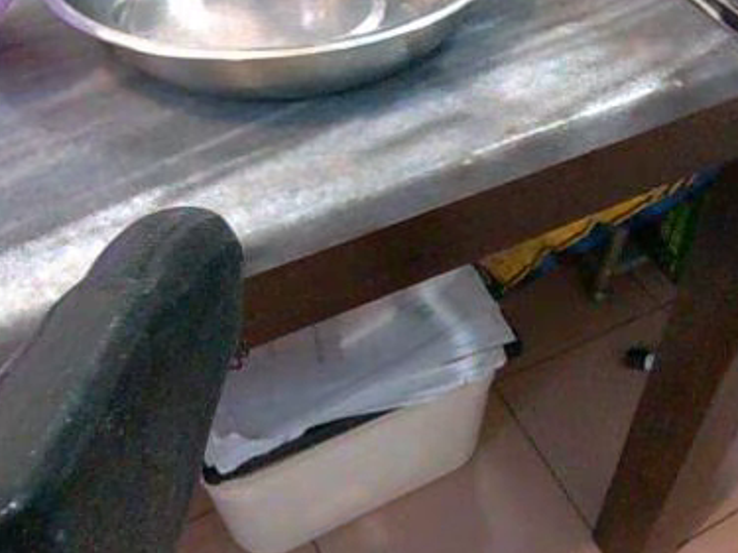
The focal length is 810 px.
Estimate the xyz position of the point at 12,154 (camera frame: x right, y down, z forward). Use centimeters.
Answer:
(-10.4, -3.6, 24.5)

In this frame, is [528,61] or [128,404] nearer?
[128,404]

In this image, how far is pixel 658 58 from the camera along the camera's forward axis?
0.258 m

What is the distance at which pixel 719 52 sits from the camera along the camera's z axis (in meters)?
0.257

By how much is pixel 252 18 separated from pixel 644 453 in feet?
1.838

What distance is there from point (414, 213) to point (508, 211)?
4.2 cm

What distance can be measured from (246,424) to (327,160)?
51.7 cm

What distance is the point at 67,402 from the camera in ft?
0.213

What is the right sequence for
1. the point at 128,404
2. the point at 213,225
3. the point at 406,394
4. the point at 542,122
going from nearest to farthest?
1. the point at 128,404
2. the point at 213,225
3. the point at 542,122
4. the point at 406,394

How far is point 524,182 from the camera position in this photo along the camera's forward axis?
9.97 inches

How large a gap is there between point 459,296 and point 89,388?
72.9cm

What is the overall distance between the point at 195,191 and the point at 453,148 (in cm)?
7.5

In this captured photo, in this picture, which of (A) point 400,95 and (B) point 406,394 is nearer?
(A) point 400,95

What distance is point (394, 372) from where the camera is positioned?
0.744 m

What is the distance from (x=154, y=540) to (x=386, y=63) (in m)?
0.189

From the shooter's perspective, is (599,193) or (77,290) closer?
(77,290)

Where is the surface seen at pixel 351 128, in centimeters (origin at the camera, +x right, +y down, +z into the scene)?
(-0.5, -4.5, 24.5)

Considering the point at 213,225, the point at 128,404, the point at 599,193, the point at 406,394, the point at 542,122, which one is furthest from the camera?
the point at 406,394

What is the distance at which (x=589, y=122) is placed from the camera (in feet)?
0.800

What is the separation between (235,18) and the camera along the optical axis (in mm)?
287

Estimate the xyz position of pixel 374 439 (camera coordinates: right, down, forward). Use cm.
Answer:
(0.8, 15.6, 79.2)

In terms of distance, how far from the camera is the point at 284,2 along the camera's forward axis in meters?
0.291

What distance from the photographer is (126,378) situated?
0.070 meters
